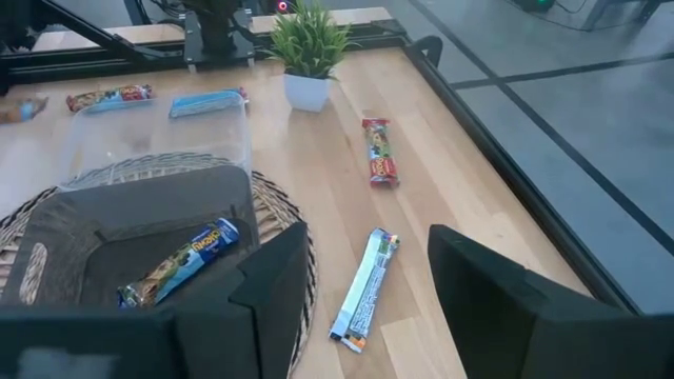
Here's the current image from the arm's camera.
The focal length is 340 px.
Which is nearer in depth, the surface at x=367, y=217 or the surface at x=618, y=51?
The surface at x=367, y=217
Find the distance between the surface at x=548, y=63 and the camera. In mm, please.
~2425 millimeters
What's the extra depth of the surface at x=289, y=124 beyond the surface at x=397, y=340 (mm)?
~205 millimeters
Which of these two is further from the camera: the surface at x=628, y=231, the surface at x=161, y=302?
The surface at x=628, y=231
What's the distance between the surface at x=161, y=302 and the surface at x=289, y=124 (mm)?
~313 millimeters
What is the true 3D distance from the surface at x=628, y=231 to the surface at x=548, y=63 (mm)?
~1458 millimeters
How far apart, point to point, are the surface at x=397, y=340 and the surface at x=367, y=217 (mm)?
~150 millimeters
